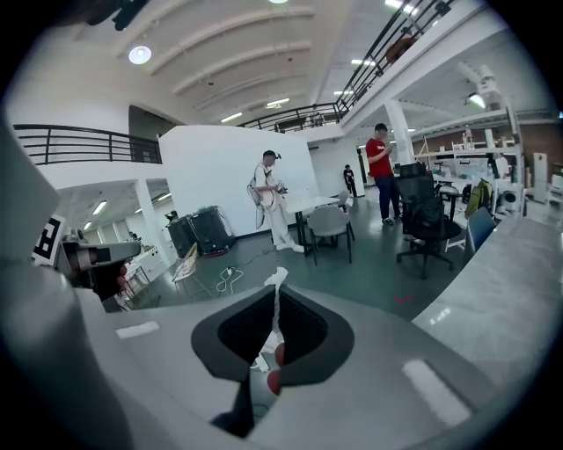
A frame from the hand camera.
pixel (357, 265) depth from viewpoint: 1.38 meters
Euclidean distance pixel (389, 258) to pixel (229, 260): 2.51 meters
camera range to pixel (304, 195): 1.76 meters
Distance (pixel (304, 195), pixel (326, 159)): 4.05 meters
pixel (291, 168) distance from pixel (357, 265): 2.35 meters
